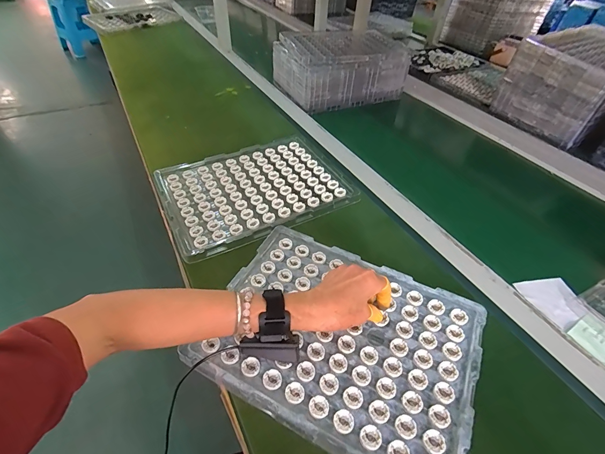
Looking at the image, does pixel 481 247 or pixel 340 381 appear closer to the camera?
pixel 340 381

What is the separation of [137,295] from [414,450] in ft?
1.115

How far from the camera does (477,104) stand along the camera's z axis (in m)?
1.023

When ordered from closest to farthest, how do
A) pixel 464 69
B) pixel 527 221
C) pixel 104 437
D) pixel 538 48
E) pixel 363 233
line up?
pixel 363 233, pixel 527 221, pixel 538 48, pixel 104 437, pixel 464 69

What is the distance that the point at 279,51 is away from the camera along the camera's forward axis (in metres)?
0.972

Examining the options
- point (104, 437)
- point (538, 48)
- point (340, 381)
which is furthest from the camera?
point (104, 437)

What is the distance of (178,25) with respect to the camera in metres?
1.471

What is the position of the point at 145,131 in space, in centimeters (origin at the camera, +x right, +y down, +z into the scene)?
(-39.3, -23.8, 78.7)

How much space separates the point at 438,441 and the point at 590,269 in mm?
496

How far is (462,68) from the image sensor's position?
1209 millimetres

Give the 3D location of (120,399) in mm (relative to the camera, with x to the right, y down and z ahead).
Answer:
(-566, 536, 978)

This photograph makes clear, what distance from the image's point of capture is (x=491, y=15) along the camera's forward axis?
1316 millimetres

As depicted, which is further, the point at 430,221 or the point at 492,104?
the point at 492,104

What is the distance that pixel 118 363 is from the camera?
100.5 cm

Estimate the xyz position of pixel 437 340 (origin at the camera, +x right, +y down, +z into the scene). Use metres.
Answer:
(0.181, 0.151, 0.419)

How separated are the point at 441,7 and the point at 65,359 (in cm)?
174.8

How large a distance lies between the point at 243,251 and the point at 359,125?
0.546 meters

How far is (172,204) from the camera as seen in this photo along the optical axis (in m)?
0.594

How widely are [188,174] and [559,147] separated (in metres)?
0.948

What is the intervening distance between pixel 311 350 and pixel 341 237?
8.81 inches

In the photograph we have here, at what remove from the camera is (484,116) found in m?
0.980

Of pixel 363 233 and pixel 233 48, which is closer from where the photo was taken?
pixel 363 233

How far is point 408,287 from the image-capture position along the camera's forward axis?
473mm
